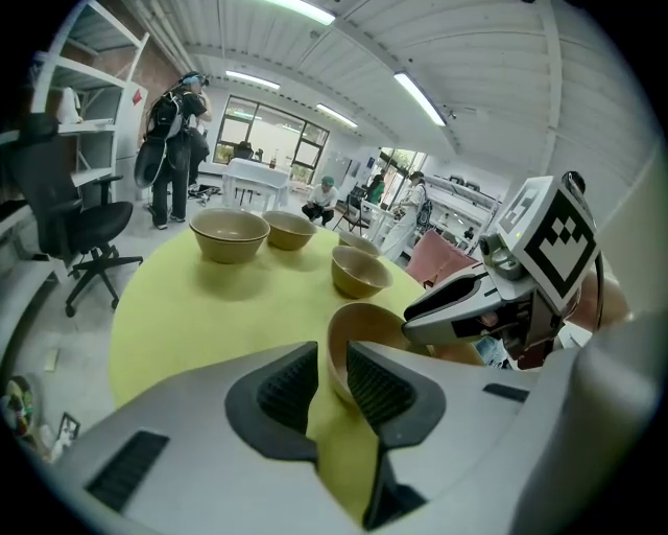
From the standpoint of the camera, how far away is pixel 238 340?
131mm

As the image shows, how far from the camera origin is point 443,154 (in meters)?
3.11

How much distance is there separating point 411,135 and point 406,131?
0.18 m

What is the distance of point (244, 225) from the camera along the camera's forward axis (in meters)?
0.26

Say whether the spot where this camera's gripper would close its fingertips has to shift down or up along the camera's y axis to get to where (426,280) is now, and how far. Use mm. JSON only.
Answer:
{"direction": "down", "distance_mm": 106}

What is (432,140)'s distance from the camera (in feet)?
9.39

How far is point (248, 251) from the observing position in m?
0.21

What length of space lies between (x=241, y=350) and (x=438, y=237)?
61.83 inches

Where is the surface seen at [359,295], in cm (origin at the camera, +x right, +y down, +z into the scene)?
(4.4, 4.9, 25.0)

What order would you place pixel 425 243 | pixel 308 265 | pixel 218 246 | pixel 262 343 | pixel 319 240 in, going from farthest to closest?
1. pixel 425 243
2. pixel 319 240
3. pixel 308 265
4. pixel 218 246
5. pixel 262 343

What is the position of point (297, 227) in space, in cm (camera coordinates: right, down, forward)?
(-8.0, -8.9, 36.1)

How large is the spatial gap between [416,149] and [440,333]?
547.6 cm

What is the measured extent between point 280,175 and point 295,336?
5.744ft

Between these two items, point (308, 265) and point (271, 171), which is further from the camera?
point (271, 171)

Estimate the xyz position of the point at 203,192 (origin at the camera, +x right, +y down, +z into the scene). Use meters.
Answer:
(-2.216, -1.243, 2.141)

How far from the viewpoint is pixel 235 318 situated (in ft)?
0.48

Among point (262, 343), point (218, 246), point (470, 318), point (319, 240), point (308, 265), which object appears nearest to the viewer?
point (470, 318)

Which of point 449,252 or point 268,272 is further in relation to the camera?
point 449,252

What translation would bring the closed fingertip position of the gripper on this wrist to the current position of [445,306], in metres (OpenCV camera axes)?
(0.098, -0.014, 0.018)

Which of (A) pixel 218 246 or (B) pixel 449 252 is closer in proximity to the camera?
(A) pixel 218 246

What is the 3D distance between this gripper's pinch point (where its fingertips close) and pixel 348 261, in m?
0.21

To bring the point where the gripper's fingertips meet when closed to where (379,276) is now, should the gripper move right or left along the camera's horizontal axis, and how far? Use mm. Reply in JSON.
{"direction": "right", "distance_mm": 81}

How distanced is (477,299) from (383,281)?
174 mm

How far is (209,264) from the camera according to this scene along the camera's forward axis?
0.19 meters

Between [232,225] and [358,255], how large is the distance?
0.24 m

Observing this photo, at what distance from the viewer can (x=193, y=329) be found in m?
0.12

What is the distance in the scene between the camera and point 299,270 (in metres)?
0.27
